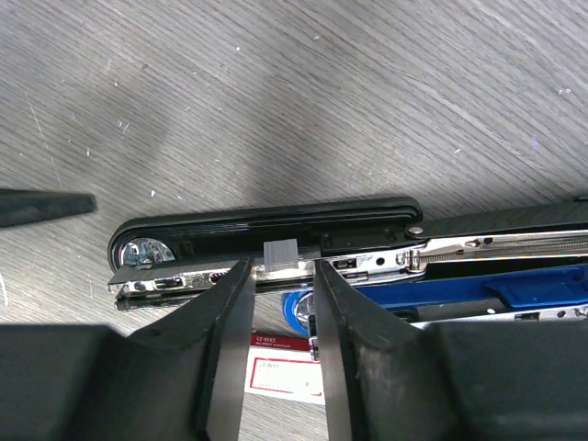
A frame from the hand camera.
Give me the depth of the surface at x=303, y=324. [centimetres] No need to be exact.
20 cm
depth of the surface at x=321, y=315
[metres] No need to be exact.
0.12 m
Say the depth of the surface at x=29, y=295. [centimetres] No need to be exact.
20 cm
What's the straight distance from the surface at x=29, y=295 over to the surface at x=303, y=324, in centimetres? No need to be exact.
16 cm
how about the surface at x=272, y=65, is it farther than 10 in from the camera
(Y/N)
N
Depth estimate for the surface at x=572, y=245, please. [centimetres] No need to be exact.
16 cm
